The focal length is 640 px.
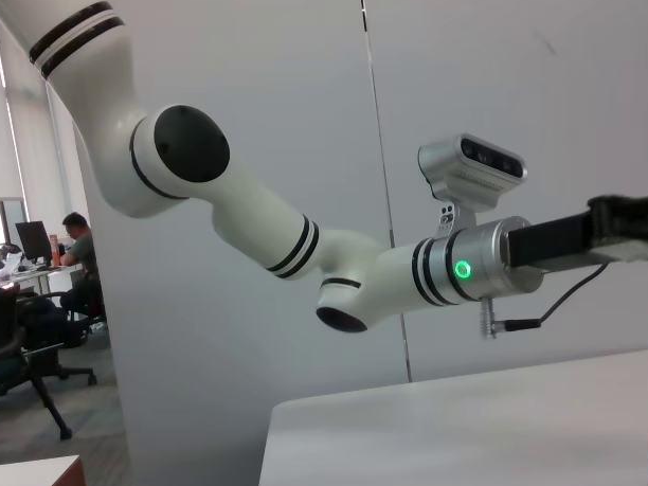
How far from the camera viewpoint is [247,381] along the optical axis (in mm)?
888

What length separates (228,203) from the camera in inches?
19.75

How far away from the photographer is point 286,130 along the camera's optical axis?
0.866 m

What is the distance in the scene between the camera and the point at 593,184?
88.2 cm

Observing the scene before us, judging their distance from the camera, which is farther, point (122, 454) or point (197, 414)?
point (122, 454)

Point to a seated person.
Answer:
[77, 257]

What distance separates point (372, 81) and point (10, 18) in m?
0.516

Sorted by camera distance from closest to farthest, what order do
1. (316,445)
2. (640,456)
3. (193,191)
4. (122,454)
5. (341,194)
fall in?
(193,191)
(640,456)
(316,445)
(341,194)
(122,454)

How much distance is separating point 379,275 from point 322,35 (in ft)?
1.401

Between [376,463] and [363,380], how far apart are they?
26.2 cm

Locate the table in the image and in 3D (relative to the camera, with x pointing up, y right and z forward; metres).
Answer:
[464,437], at (-0.202, 0.145, 0.664)

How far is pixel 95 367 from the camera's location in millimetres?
4165

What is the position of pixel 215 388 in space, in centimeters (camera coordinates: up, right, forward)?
(-20.0, -15.0, 88.7)

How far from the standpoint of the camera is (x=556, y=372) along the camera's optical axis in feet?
2.746

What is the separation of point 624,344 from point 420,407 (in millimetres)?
336

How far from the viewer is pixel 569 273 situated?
891mm

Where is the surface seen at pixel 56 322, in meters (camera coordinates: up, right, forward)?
(-0.487, -1.635, 3.977)

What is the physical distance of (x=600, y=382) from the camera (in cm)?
77.4

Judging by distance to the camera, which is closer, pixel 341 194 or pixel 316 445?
pixel 316 445
